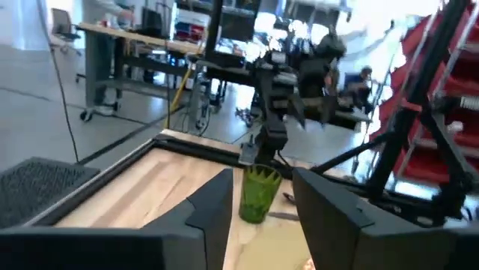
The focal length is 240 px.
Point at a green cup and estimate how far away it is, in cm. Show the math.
Location: (262, 177)
Opposite edges: (253, 223), (264, 166)
Size in the image = sqrt((264 - 253)^2 + (223 - 166)^2) = 58 px
Physical size: about 13.4 cm
Distance = focal length * physical size / size in the image = 240 * 13.4 / 58 = 55.4 cm
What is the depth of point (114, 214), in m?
0.494
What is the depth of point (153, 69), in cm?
318.4
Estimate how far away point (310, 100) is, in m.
0.539
